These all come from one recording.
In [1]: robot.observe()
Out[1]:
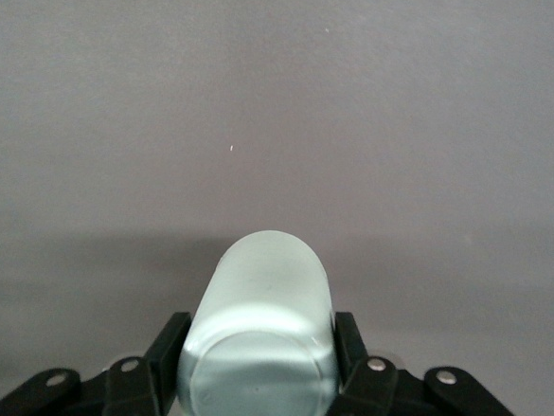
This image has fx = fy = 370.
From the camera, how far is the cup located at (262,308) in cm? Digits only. 13.0
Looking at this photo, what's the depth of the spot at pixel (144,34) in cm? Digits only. 28.9
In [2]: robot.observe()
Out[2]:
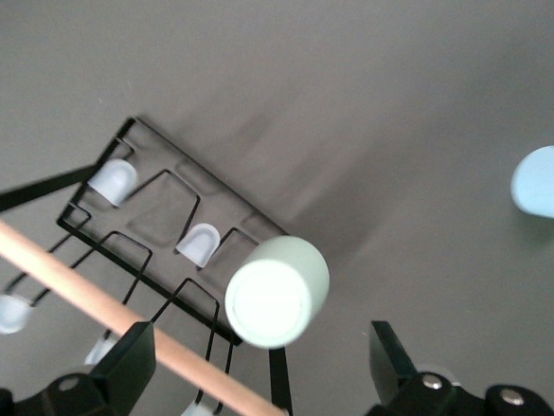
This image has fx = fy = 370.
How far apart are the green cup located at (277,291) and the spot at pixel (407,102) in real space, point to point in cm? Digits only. 24.7
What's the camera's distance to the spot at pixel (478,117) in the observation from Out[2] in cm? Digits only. 37.6
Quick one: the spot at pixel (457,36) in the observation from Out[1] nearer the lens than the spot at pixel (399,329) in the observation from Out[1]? yes
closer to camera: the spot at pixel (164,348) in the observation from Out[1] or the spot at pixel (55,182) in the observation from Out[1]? spot at pixel (164,348) in the observation from Out[1]
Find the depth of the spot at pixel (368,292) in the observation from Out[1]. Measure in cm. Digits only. 32.8
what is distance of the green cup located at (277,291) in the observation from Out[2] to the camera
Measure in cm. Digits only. 22.8
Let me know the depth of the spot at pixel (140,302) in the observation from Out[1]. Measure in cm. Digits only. 33.4
